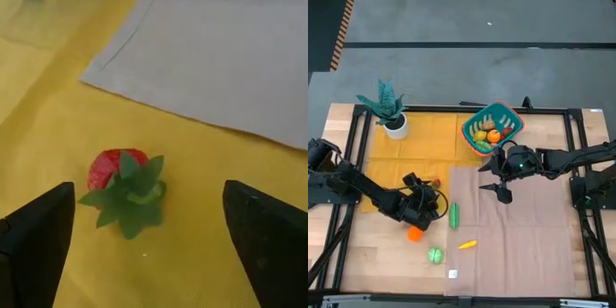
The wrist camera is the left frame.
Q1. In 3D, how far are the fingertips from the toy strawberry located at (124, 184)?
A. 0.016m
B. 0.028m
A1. A. 0.016m

